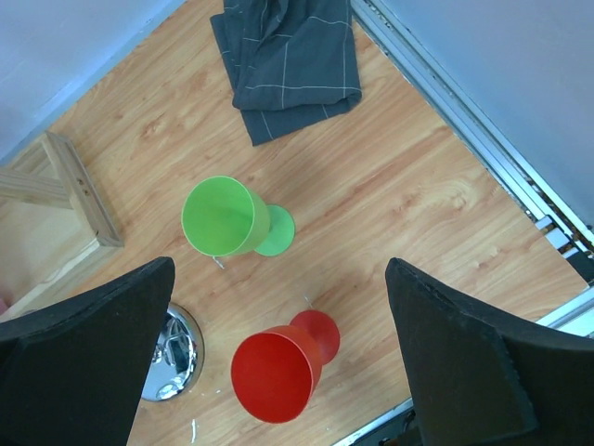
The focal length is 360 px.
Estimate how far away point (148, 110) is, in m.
0.61
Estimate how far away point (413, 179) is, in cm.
48.3
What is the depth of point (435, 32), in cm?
47.4
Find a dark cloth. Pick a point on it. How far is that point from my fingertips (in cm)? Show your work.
Where the fingertips would meet: pixel (278, 268), depth ≈ 14.9 cm
Dark cloth: pixel (288, 50), depth ≈ 49.6 cm
Ahead = object depth − fingertip depth = 49.6 − 14.9 = 34.7 cm
Right of the fingertips ≈ -0.2 cm
Down from the fingertips ≈ -25.4 cm
Distance = √(ahead² + right² + down²) = √(34.7² + (-0.2)² + (-25.4)²) = 43.0 cm
